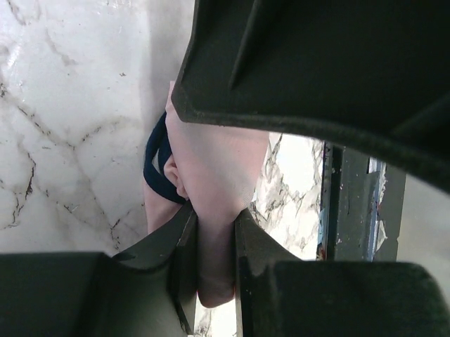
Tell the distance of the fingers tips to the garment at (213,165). approx. 4.2 centimetres
